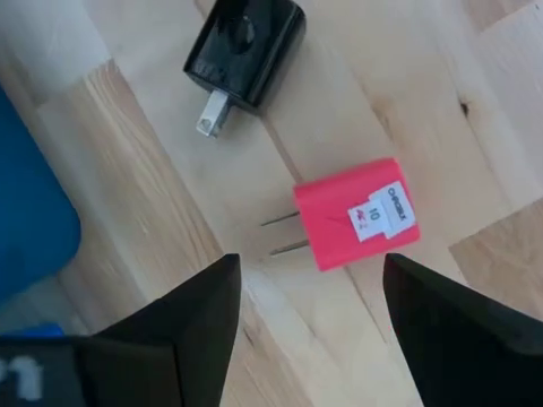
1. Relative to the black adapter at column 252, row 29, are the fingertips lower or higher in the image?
Lower.
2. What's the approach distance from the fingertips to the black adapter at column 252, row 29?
Approximately 4.3 cm.
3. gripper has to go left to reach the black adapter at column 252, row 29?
yes
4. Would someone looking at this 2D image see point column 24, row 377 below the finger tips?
Yes.
